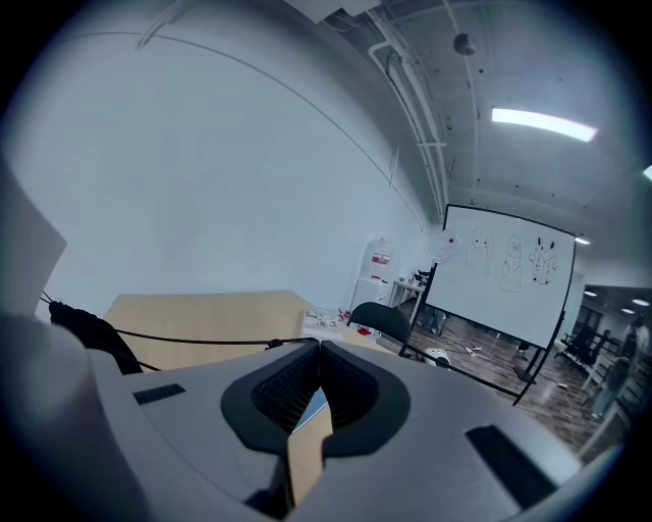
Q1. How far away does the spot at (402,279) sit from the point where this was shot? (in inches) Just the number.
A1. 110.5

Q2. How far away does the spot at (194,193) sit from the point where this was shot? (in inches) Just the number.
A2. 21.0

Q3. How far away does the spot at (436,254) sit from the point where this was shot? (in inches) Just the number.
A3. 43.4

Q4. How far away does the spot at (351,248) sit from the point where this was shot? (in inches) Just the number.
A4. 58.6

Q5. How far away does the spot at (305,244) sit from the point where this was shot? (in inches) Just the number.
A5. 41.9

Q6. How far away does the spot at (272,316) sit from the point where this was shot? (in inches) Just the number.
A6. 25.7

